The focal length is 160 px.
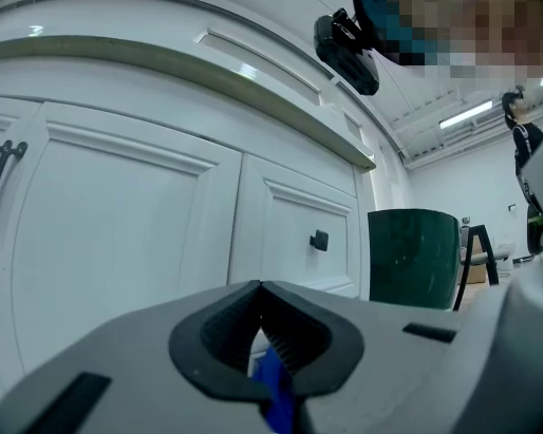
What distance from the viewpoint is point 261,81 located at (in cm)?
19.4

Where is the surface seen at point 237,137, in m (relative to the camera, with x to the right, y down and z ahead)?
(-0.047, -0.111, 0.202)

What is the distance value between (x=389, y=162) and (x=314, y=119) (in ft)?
11.951

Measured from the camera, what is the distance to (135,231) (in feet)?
0.413

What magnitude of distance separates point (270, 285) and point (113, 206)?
0.165 meters

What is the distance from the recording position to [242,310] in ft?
0.282

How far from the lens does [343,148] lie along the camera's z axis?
330 mm

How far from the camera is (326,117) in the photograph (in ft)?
0.919

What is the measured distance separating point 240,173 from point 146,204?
11.6 centimetres

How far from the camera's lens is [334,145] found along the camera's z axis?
1.052 feet

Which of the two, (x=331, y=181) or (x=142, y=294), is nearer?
(x=142, y=294)

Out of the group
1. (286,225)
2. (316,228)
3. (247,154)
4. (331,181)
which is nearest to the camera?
(247,154)

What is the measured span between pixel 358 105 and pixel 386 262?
9.458 feet

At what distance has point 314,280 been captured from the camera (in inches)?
9.94

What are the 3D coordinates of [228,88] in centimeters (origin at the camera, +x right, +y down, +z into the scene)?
(-6.2, -19.4, 19.0)

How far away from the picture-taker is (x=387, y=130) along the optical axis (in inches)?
102.86

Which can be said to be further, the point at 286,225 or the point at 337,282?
the point at 337,282

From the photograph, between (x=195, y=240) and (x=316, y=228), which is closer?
(x=195, y=240)

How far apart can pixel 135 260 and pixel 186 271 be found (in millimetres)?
52

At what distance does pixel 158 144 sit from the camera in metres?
0.142

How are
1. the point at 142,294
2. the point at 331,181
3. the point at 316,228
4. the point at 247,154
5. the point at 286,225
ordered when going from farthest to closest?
the point at 331,181, the point at 316,228, the point at 286,225, the point at 247,154, the point at 142,294

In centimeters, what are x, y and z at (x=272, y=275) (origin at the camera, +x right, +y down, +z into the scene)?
(0.1, 7.8, 20.7)

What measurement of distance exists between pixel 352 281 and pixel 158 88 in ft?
1.559
